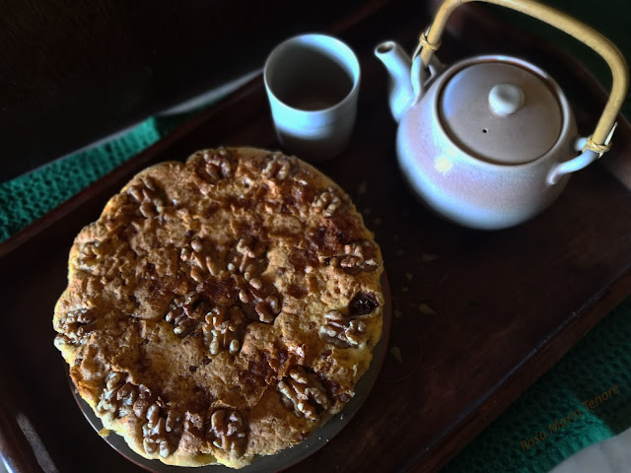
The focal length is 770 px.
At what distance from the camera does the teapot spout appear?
55.3 centimeters
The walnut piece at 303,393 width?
2.9 centimeters
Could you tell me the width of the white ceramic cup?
6.9 centimeters
